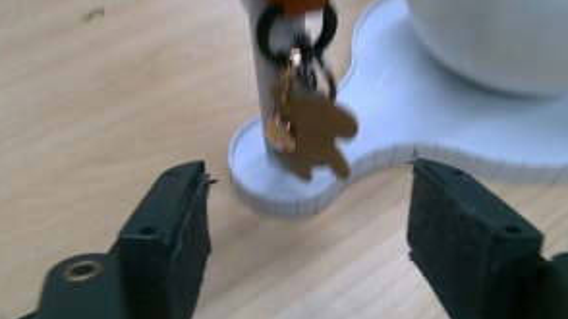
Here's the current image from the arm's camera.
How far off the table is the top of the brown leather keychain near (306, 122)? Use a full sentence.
Measured up from the table, the highest point of the brown leather keychain near (306, 122) is at 8.2 cm.
